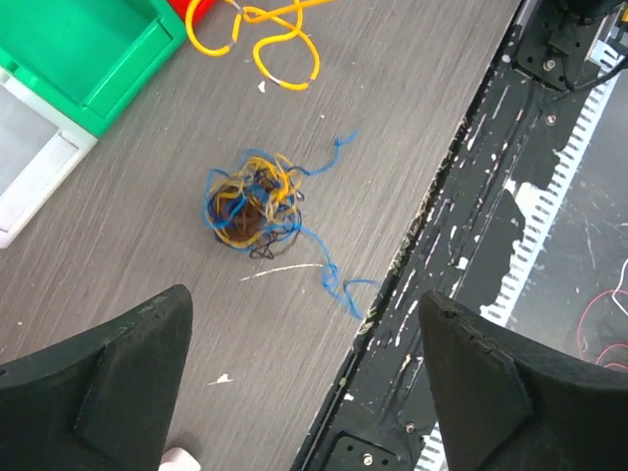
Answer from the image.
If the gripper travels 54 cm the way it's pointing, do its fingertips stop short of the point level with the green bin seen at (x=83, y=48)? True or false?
False

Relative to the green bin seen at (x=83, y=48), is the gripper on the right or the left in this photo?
Right

